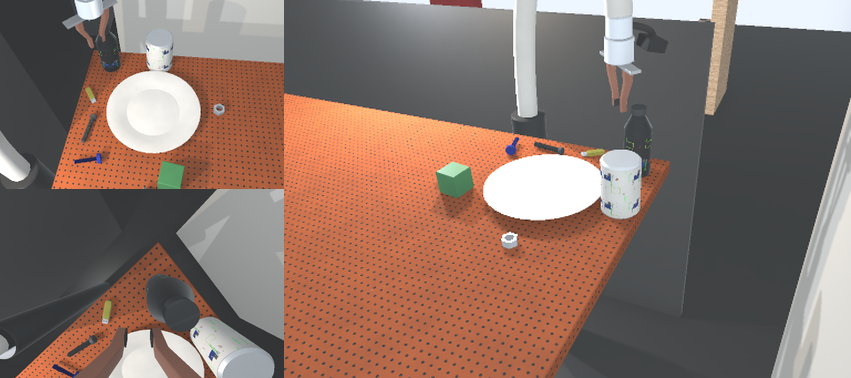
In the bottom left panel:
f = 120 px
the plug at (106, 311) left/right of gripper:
left
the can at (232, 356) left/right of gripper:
right
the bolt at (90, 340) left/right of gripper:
left
